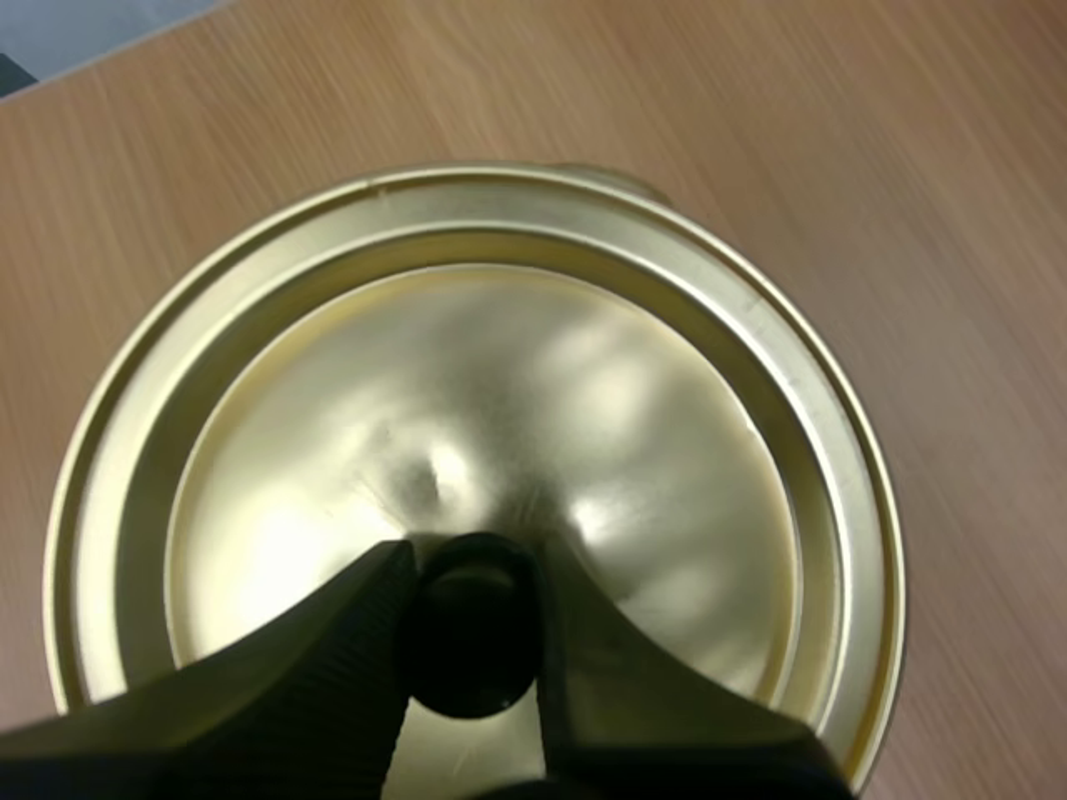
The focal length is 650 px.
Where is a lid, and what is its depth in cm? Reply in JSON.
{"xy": [505, 349], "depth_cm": 14.8}
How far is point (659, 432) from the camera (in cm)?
14.6
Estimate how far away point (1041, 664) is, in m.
0.22
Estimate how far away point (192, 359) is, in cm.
14.0
